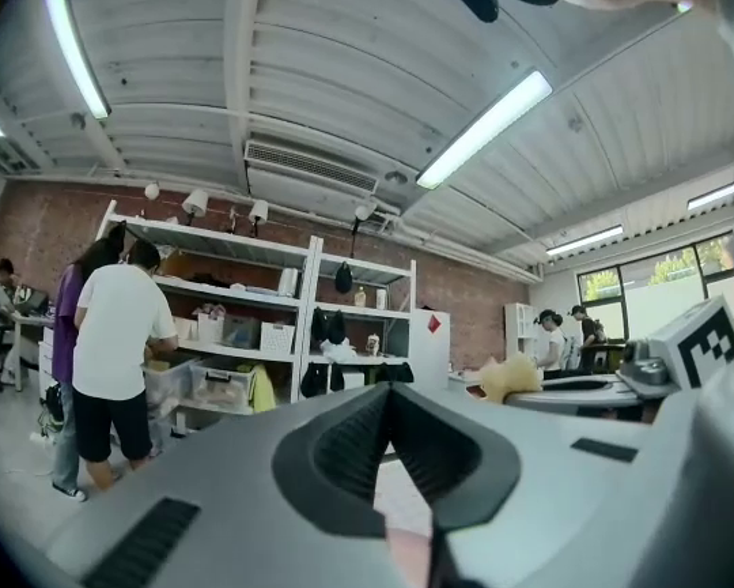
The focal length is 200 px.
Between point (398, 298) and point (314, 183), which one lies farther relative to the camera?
point (398, 298)

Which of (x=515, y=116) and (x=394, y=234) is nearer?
(x=515, y=116)

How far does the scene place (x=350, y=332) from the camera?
2288mm

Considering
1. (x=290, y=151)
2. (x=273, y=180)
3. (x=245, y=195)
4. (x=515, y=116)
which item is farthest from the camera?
(x=245, y=195)

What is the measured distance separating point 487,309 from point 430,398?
152.39 inches

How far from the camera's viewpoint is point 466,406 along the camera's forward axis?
7.4 cm

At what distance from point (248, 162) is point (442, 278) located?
9.495 feet

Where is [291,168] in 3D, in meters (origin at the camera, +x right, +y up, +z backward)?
(-0.690, 1.109, -1.597)

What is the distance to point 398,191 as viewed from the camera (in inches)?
87.09

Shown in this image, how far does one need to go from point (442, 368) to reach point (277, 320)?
175.1 cm

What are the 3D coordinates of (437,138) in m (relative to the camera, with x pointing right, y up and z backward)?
(0.594, 1.362, -1.444)

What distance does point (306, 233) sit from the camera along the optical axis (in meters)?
2.331

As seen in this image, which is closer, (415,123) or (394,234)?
(415,123)

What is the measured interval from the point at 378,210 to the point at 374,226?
0.308 meters

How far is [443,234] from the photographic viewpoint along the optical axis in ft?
10.336

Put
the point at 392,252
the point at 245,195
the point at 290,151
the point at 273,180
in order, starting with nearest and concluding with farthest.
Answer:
the point at 290,151, the point at 273,180, the point at 245,195, the point at 392,252

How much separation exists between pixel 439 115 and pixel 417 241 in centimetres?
159.8

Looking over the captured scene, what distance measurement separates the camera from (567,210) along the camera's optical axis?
1.879 m

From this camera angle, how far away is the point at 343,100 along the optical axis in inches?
47.21

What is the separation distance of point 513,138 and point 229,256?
9.601 feet

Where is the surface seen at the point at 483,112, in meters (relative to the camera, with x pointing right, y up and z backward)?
(0.688, 1.100, -0.858)

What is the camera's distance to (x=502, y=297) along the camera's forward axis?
3566mm

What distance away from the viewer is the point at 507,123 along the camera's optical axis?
0.859 meters
